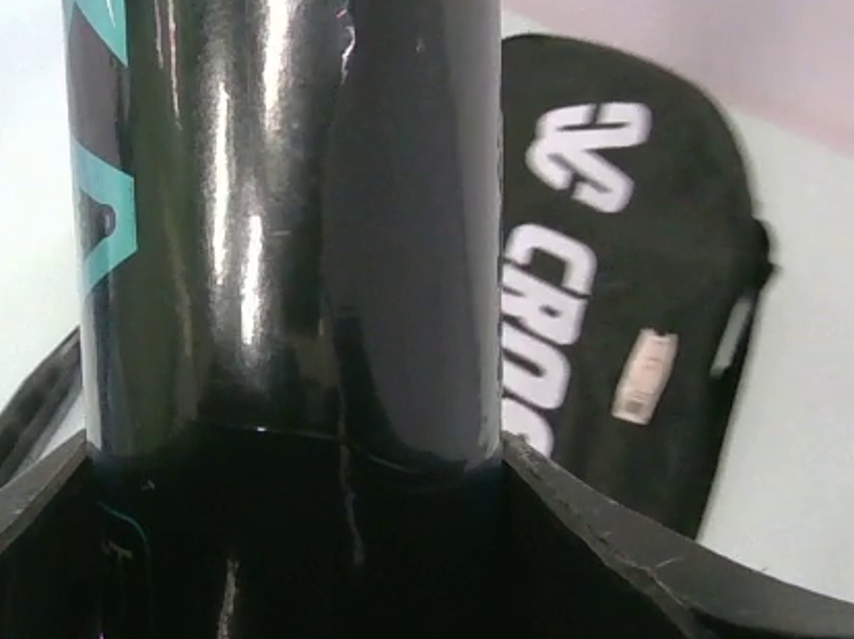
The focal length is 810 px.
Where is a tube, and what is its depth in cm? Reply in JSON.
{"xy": [283, 44], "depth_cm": 9.4}
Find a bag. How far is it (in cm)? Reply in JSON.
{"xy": [636, 268], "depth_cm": 47.6}
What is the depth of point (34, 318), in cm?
45.2
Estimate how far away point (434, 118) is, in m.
0.100
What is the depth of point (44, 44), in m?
0.615
